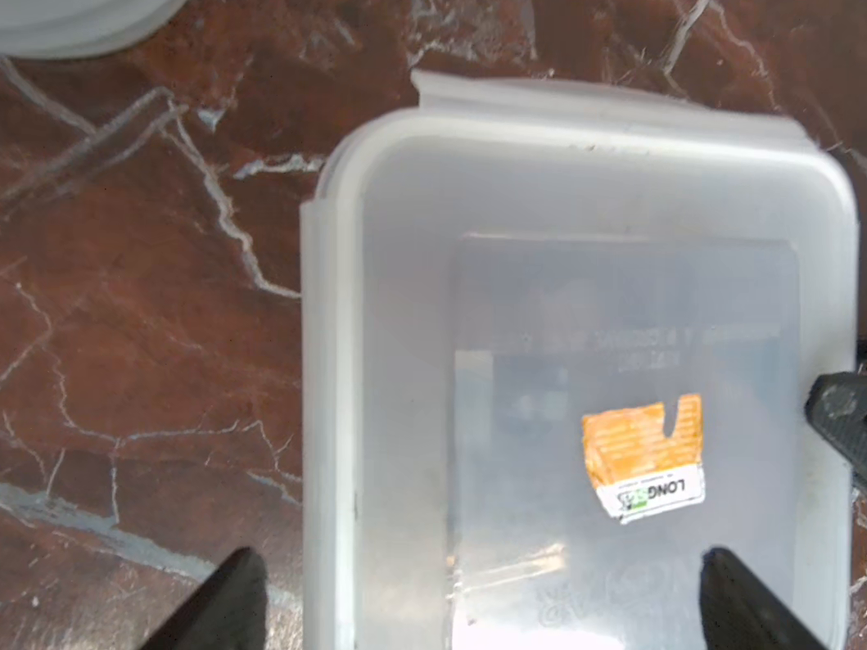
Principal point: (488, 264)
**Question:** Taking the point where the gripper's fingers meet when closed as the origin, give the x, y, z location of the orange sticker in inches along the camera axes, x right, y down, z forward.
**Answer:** (1.9, 0.1, 3.0)

